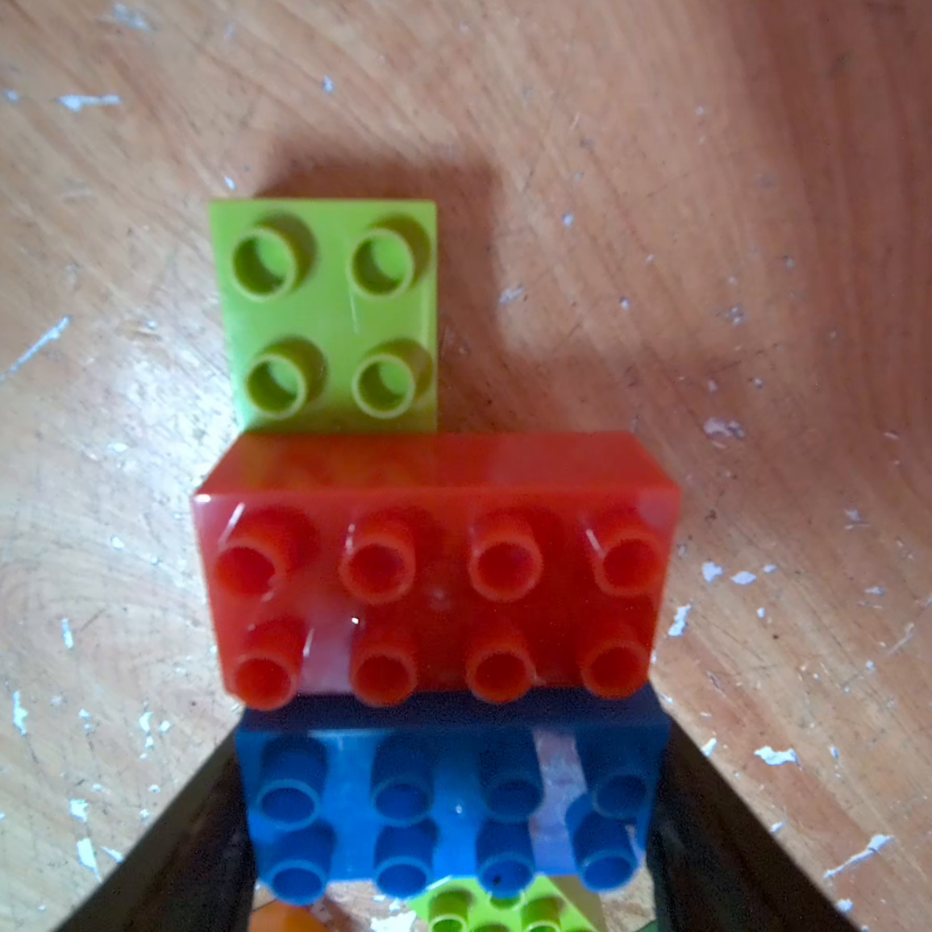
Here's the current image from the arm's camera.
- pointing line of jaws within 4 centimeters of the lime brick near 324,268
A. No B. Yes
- A. No
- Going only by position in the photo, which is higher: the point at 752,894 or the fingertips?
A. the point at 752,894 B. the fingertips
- B. the fingertips
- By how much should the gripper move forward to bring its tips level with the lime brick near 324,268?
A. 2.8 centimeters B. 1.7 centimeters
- B. 1.7 centimeters
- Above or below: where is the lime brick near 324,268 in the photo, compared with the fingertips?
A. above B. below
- A. above
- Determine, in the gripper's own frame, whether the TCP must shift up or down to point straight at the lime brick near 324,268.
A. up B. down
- A. up
